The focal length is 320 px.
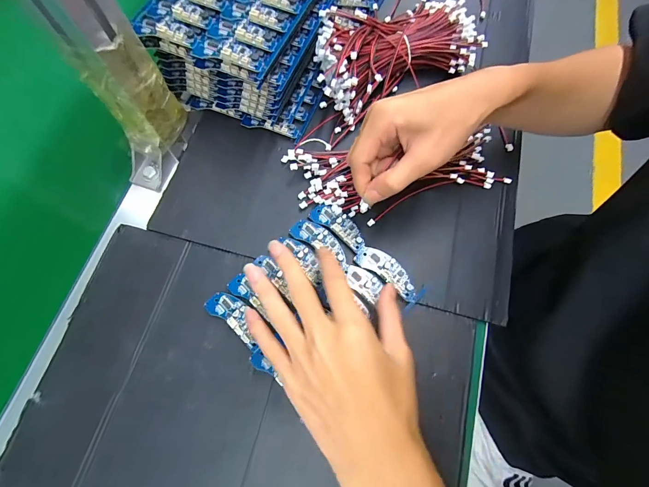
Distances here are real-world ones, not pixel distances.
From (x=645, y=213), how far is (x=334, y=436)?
0.321 metres

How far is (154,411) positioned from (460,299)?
0.292 meters

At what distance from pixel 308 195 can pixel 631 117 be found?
310 millimetres

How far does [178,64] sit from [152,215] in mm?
158

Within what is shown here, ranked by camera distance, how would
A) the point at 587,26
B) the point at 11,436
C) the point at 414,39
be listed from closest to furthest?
the point at 11,436, the point at 414,39, the point at 587,26

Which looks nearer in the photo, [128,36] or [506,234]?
[128,36]

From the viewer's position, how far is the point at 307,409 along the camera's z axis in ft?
0.694

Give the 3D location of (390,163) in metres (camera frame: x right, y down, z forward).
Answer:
(0.057, -0.069, 0.277)

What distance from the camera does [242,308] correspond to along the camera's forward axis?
0.960ft

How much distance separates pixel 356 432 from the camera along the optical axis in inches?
7.42

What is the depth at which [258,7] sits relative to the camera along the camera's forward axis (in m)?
0.304

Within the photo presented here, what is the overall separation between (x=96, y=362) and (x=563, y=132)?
0.501 metres

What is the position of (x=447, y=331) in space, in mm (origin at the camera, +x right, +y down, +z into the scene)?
(115, 82, 299)

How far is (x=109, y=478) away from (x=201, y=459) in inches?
2.72

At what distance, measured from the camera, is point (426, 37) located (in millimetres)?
376

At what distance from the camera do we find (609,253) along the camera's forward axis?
12.55 inches

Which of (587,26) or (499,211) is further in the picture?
(587,26)

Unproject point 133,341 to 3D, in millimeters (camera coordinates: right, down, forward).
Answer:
(-172, 89, 290)

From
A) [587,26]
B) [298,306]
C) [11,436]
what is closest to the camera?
[298,306]

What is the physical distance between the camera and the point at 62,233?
792 millimetres

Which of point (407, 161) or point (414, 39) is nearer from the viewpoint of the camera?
point (407, 161)

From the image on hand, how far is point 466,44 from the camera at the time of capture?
37.2 cm

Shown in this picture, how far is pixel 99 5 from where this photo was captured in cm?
21.9
